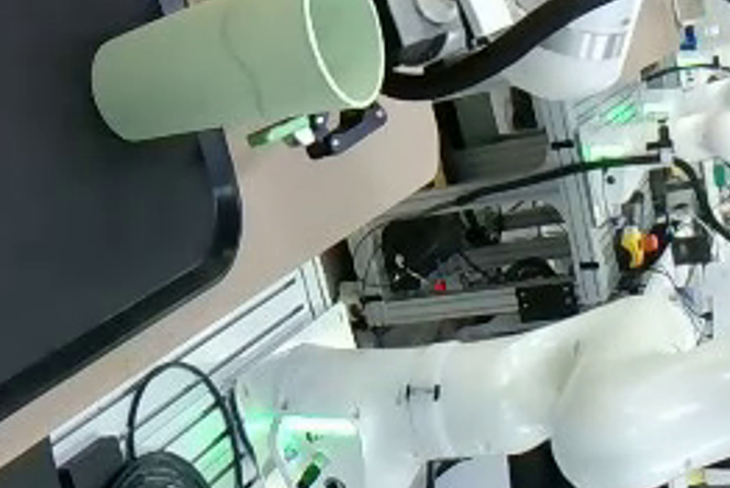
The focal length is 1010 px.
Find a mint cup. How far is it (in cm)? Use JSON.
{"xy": [282, 46], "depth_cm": 50.5}
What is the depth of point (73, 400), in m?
0.552
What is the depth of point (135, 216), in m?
0.614
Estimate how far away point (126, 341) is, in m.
0.588
